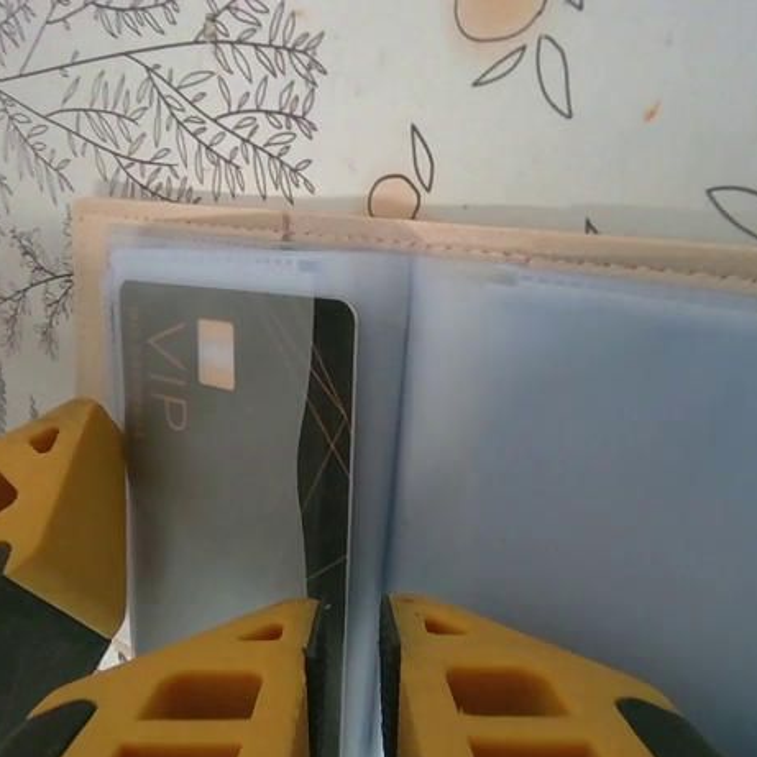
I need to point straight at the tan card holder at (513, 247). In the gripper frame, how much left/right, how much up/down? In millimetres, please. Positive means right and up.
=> 21, 51
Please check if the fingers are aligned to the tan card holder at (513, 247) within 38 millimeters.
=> no
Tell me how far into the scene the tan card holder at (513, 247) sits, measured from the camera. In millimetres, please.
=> 86
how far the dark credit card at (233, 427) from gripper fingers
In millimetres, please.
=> 37
